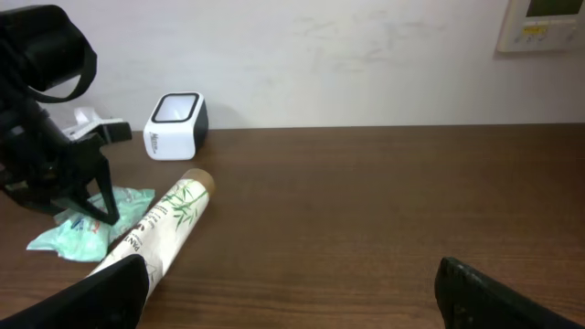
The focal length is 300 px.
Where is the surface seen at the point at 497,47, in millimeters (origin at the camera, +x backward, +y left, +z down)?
(-517, -366, -203)

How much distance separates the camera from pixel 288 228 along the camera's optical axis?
14.27 inches

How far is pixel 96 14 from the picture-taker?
0.549 meters

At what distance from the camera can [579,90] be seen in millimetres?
545

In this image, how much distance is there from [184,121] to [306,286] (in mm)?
358

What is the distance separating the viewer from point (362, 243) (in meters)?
0.333

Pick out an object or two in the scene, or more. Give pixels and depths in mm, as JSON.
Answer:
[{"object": "tube", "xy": [164, 224], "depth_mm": 290}, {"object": "scanner", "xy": [175, 127], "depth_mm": 506}]

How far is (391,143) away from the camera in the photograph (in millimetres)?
545

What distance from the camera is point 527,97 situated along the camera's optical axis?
558mm

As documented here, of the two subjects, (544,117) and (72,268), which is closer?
(72,268)

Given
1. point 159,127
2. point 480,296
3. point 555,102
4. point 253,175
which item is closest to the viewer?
point 480,296

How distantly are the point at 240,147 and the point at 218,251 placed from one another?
25.9cm

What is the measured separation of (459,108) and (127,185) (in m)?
0.615

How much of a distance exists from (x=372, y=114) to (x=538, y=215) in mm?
322

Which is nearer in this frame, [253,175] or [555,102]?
[253,175]

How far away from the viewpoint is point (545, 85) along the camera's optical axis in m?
0.544

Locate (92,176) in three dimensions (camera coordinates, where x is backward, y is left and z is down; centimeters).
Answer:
(-31.2, 20.9, 1.4)

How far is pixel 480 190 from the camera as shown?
406 millimetres
